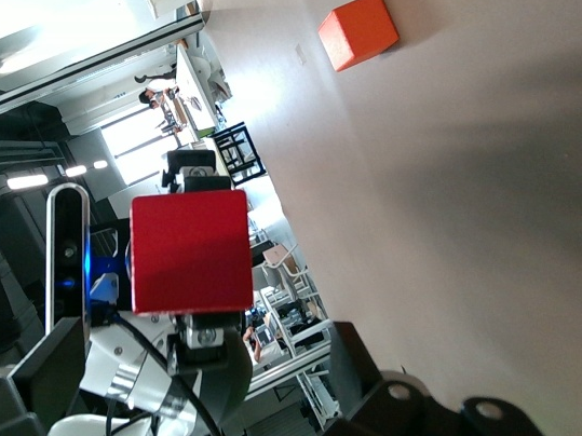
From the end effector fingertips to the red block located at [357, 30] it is 31.2 centimeters.
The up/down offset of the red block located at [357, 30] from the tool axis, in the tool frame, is 16.8 centimeters up.
